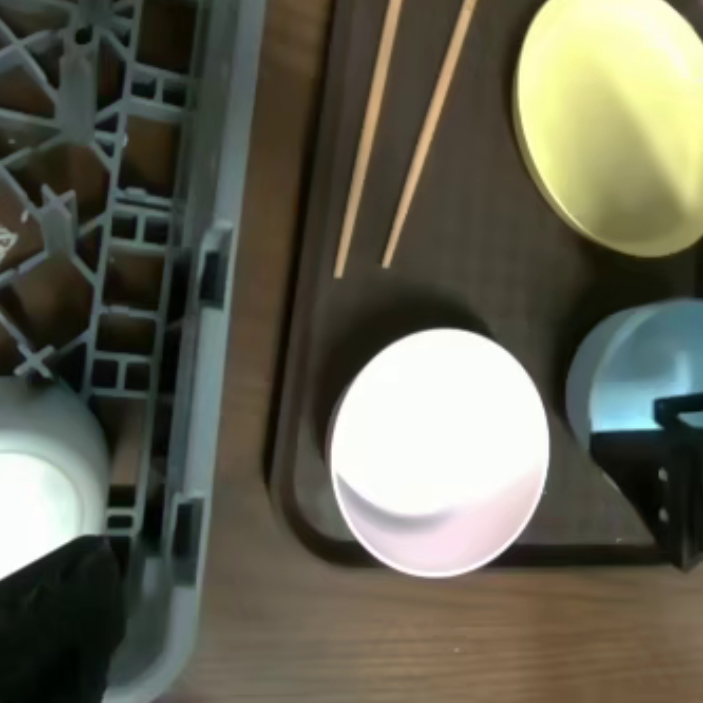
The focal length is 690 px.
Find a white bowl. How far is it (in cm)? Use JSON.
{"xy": [440, 427], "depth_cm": 37.8}
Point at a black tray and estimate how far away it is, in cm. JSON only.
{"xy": [497, 273], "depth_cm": 41.1}
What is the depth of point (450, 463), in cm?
38.0
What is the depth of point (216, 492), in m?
0.331
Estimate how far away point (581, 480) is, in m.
0.429
